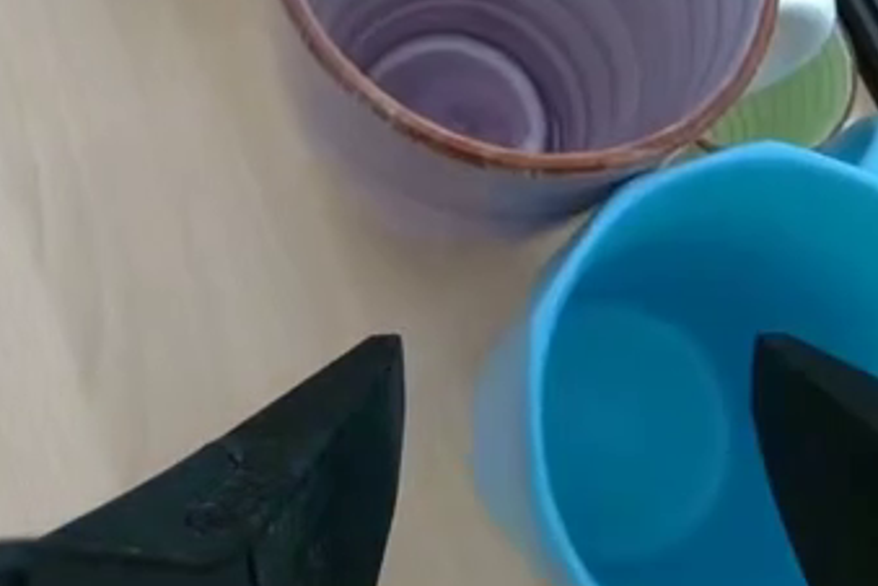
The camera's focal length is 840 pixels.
Query: Before grasping the blue mug, should you move the gripper right?
1: No
2: Yes
Result: 2
Query: tcp to the blue mug along the approach axis, how far
1: 0.039 metres
2: 0.061 metres
Result: 2
